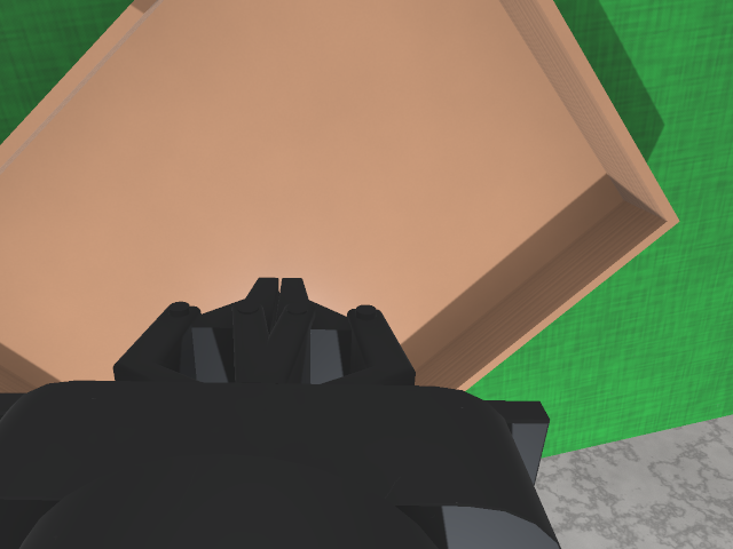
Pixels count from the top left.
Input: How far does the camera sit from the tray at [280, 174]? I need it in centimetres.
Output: ~21.1 centimetres.
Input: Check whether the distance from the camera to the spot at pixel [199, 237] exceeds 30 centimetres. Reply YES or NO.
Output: NO.
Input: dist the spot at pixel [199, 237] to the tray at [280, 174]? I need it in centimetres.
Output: ~4.0 centimetres.
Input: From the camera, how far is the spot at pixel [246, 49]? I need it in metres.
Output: ~0.190 metres.
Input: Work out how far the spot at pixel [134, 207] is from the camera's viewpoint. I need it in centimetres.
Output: ~20.3 centimetres.
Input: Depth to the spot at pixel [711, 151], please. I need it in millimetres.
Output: ~258 millimetres.
